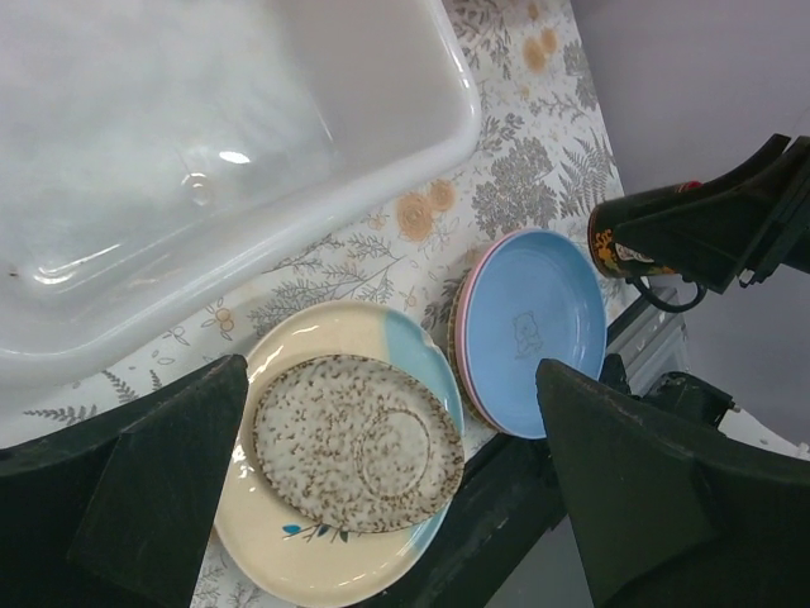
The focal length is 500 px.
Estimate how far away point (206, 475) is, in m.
0.12
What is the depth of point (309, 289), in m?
0.39
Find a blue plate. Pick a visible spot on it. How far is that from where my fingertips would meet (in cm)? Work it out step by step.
Where the fingertips would meet: at (390, 369), depth ≈ 14.9 cm
Blue plate: at (535, 304), depth ≈ 50.0 cm
Ahead = object depth - fingertip depth = 50.0 - 14.9 = 35.1 cm
Right of the fingertips ≈ 14.3 cm
Down from the fingertips ≈ -2.2 cm
Straight-line distance = sqrt(ahead^2 + right^2 + down^2) = sqrt(35.1^2 + 14.3^2 + (-2.2)^2) = 38.0 cm
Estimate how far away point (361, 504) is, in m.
0.34
